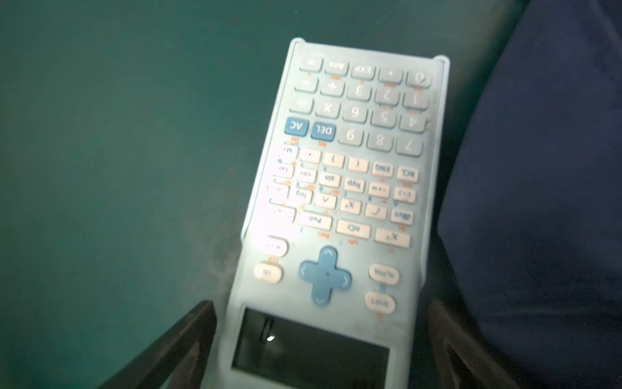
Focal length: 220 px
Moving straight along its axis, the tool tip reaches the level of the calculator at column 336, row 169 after 1.3 in.
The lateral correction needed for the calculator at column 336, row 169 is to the right.
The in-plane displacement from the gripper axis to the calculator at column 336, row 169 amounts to 0.4 in right and 2.0 in up.
